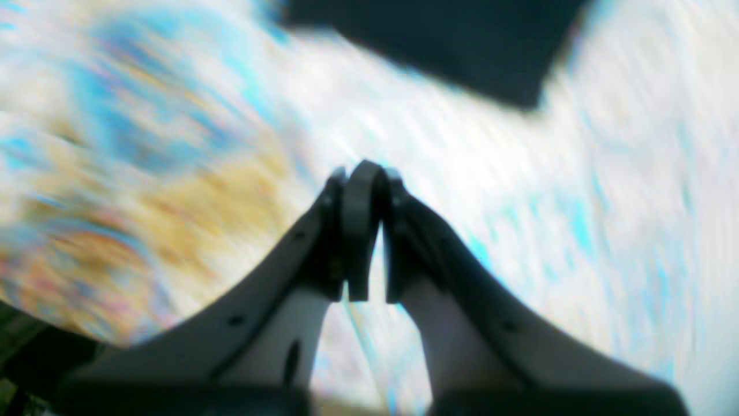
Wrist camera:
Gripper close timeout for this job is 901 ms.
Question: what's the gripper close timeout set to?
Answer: 901 ms

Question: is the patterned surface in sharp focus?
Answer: no, it's blurry

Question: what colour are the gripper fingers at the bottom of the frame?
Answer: black

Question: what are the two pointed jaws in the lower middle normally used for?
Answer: gripping and picking things up

Question: Is the spot at pixel (646, 327) further back in the scene than the spot at pixel (137, 177)? (Y/N)
Answer: Y

